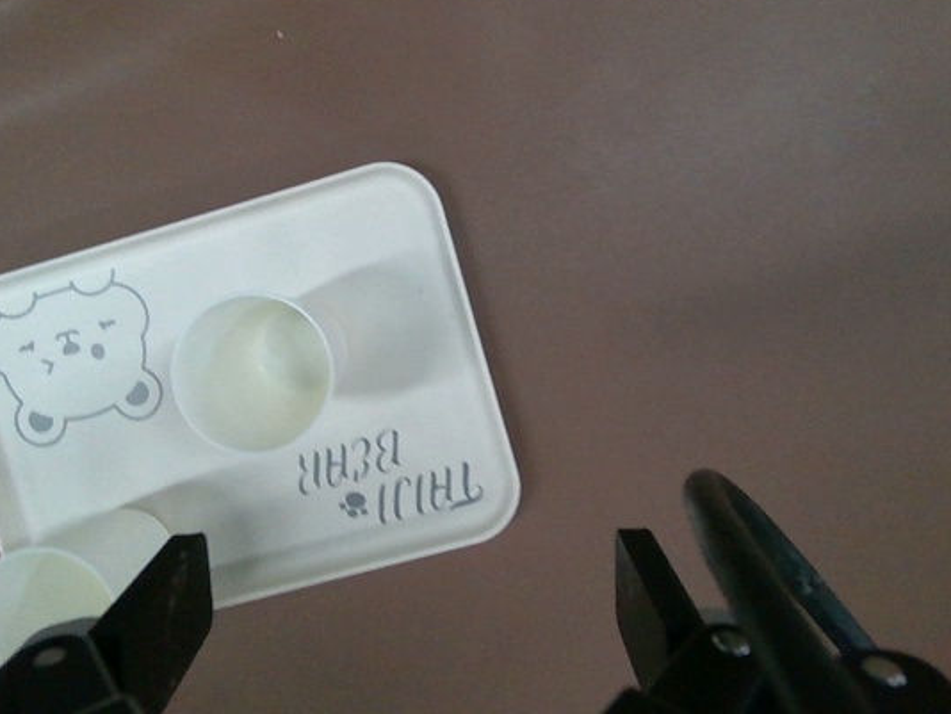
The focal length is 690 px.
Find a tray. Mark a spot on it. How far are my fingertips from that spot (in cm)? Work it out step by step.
Where the fingertips would meet: pixel (411, 540), depth ≈ 16.4 cm
Tray: pixel (403, 474), depth ≈ 40.0 cm
Forward = object depth - fingertip depth = 40.0 - 16.4 = 23.6 cm
Right of the fingertips ≈ -2.0 cm
Down from the fingertips ≈ 4.8 cm
Distance = sqrt(forward^2 + right^2 + down^2) = sqrt(23.6^2 + (-2.0)^2 + 4.8^2) = 24.2 cm
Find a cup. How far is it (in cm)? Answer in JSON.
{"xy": [63, 581], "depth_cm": 35.5}
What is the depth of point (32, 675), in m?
0.099
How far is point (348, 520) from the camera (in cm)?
40.3
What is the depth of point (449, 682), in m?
0.406
